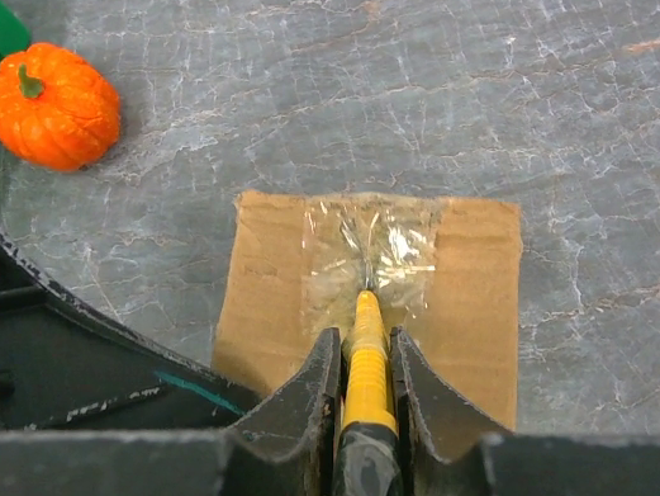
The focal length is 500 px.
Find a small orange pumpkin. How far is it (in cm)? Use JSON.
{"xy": [51, 108], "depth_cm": 30.4}
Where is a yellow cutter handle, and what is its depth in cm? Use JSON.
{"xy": [369, 397], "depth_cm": 10.2}
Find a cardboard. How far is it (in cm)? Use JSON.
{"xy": [465, 332], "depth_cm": 19.0}
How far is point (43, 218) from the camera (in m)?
0.34
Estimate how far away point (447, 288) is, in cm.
19.3
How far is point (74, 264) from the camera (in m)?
0.34
